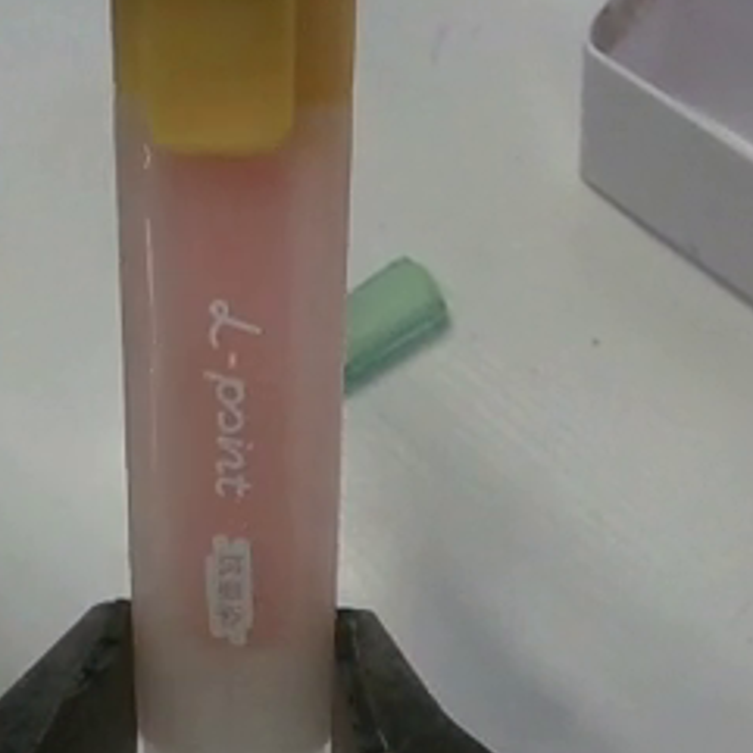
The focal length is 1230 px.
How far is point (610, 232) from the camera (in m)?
0.424
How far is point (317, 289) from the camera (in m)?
0.123
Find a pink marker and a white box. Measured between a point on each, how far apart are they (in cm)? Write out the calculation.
Pink marker: at (229, 26), depth ≈ 10.8 cm
White box: at (748, 73), depth ≈ 39.5 cm
Gap in the image plane ≈ 18.1 cm
Depth gap = 39.5 - 10.8 = 28.7 cm
Distance = √(gap in the image plane² + depth gap²) = √(18.1² + 28.7²) = 33.9 cm
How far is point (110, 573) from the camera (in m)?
0.415
